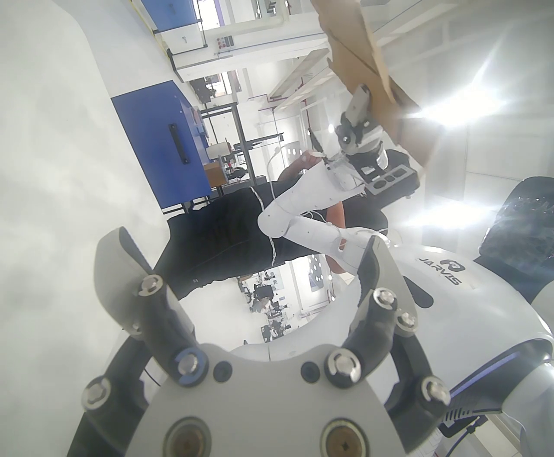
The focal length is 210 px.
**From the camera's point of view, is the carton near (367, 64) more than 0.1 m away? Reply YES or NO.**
YES

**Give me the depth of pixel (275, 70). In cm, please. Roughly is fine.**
652 cm

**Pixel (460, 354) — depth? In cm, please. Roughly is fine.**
25 cm

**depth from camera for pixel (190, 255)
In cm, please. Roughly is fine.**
85 cm

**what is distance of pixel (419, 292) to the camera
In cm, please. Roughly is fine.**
32 cm

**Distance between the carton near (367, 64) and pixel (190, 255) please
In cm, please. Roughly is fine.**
82 cm

